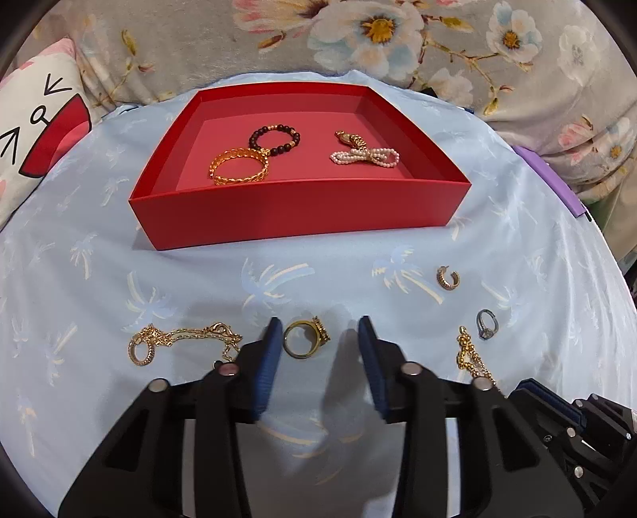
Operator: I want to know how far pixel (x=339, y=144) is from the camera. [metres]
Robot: 0.259 metres
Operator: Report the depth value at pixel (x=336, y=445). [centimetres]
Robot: 9.3 centimetres
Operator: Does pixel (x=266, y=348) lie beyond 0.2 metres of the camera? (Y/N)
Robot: N
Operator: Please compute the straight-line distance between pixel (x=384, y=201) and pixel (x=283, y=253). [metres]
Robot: 0.076 metres
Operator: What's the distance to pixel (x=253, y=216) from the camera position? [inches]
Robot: 5.8 inches
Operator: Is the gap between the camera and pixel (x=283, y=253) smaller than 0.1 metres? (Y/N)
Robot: N
